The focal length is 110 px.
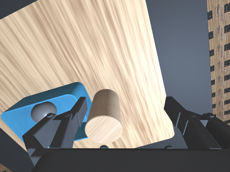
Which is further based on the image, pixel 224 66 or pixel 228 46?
pixel 224 66

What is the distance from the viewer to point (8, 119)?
0.197m

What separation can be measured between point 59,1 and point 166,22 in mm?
166

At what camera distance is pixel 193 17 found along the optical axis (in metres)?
0.177

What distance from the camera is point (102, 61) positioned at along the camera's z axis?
20.1 centimetres

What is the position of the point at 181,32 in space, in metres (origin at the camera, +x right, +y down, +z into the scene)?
(0.111, -0.090, 0.186)

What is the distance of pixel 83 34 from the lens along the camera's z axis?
0.598ft

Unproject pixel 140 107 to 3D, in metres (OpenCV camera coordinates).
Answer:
(0.057, 0.049, 0.246)

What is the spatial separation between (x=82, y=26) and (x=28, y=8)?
8.1 cm

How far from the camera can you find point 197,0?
168 millimetres

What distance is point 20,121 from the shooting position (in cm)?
21.8

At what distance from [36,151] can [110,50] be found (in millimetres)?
167

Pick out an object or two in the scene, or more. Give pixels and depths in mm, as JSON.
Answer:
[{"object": "cylinder", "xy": [104, 118], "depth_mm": 151}, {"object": "tray", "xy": [63, 105], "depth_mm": 235}, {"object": "ball", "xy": [43, 110], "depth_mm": 197}]

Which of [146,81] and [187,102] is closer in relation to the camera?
[146,81]

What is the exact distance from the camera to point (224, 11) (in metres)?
0.867

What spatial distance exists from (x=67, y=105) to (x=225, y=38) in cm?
133.8

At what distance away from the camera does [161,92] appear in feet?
0.757

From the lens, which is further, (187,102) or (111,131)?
(187,102)
